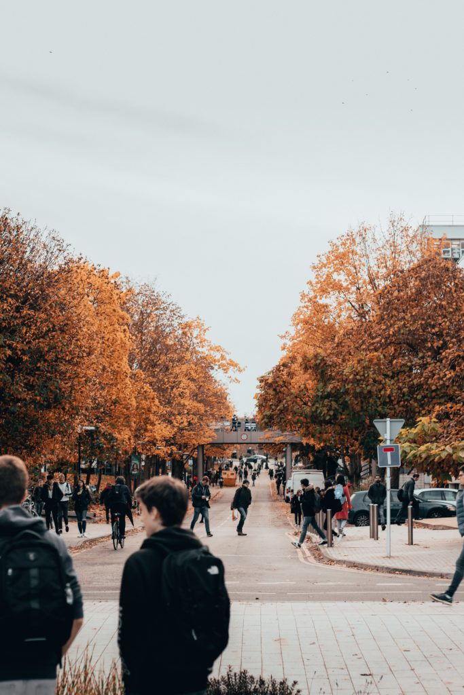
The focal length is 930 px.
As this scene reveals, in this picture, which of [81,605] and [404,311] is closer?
[81,605]

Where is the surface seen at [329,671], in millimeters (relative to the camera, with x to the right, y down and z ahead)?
(804, 2684, 7715)

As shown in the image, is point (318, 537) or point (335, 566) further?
point (318, 537)

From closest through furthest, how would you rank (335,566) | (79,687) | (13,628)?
(13,628), (79,687), (335,566)

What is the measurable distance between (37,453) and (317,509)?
888 centimetres

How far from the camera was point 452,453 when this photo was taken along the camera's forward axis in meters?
21.7

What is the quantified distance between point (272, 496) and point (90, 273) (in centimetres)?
4675

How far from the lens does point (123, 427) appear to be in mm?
37125

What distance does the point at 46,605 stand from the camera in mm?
3682

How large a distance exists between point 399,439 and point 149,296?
83.1ft

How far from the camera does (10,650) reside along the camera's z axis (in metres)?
3.69

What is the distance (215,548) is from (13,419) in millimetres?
6178

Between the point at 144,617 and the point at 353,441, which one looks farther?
the point at 353,441

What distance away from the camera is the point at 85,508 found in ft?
84.8

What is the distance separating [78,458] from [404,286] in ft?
52.5

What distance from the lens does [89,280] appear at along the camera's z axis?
34.0m

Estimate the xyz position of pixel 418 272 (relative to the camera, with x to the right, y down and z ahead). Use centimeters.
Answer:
(646, -261, 3238)

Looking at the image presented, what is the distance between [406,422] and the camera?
105 ft

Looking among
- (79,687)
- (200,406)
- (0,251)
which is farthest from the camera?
(200,406)

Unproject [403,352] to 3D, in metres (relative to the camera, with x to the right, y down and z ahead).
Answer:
(5.95, 0.18, 32.41)

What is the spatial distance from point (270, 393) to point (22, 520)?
119ft

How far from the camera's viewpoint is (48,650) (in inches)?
148

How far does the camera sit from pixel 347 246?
41844 mm
